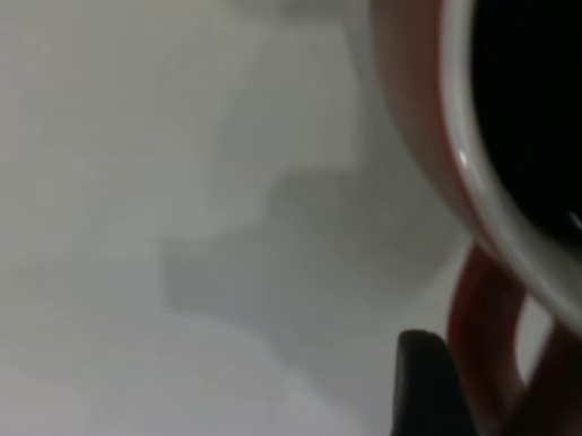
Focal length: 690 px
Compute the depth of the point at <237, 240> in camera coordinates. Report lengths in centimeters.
about 20.5 centimeters
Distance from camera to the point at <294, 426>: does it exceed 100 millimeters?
yes
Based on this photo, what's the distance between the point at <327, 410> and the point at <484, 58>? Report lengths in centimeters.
about 12.0 centimeters
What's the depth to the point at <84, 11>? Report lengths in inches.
about 7.4 inches
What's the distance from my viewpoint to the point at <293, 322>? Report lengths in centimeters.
about 21.3 centimeters
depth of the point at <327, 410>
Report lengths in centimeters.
about 22.3 centimeters
